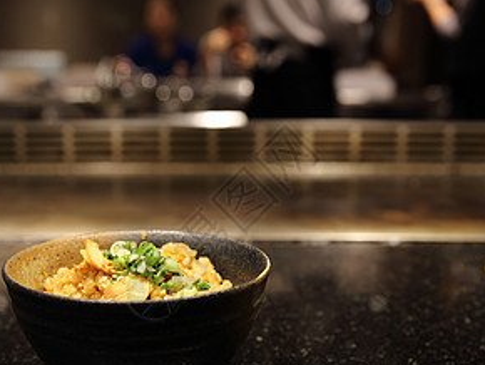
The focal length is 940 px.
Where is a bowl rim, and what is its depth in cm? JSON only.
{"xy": [136, 303], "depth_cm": 41.9}
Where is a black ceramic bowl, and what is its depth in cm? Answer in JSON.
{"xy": [137, 329], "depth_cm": 42.4}
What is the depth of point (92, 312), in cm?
42.0
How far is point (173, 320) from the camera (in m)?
0.425
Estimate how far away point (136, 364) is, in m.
0.433
